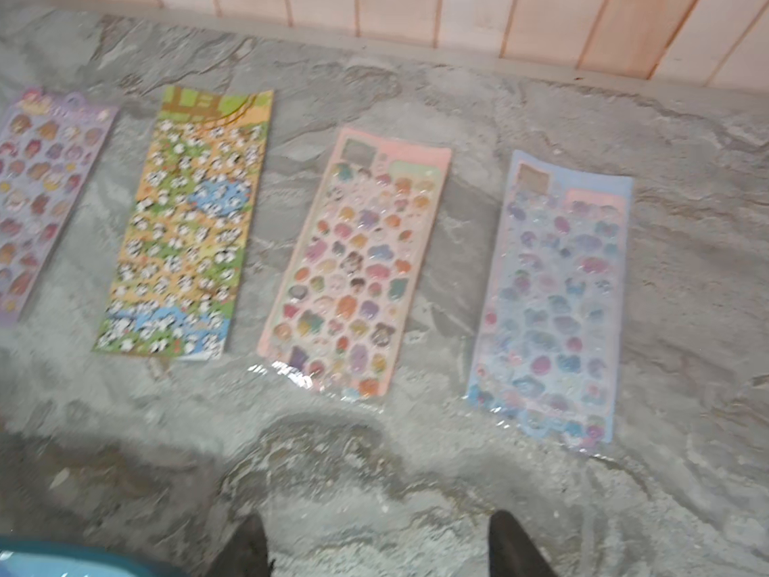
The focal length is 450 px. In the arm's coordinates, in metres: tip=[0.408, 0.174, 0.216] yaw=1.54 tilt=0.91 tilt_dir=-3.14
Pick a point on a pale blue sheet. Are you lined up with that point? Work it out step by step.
Pale blue sheet: pixel (549, 294)
Spot straight below the gripper: (396, 522)
Gap right in the image ≈ 0.110 m
Gap up in the image ≈ 0.137 m
Image right, in the arm's axes = (cos(yaw), sin(yaw)) = (cos(1.54), sin(1.54)) = (0.031, 1.000)
Image up, in the arm's axes = (-sin(yaw), cos(yaw)) = (-1.000, 0.031)
Move = gap right · image right + gap up · image up = 0.110 · (0.031, 1.000) + 0.137 · (-1.000, 0.031) = (-0.134, 0.114) m
Target = tip + move = (0.408, 0.174) + (-0.134, 0.114) = (0.274, 0.288) m
Distance to move = √((-0.134)² + 0.114²) = 0.176 m
Lined up (within 0.02 m)? 0.176 ≥ 0.02, so no
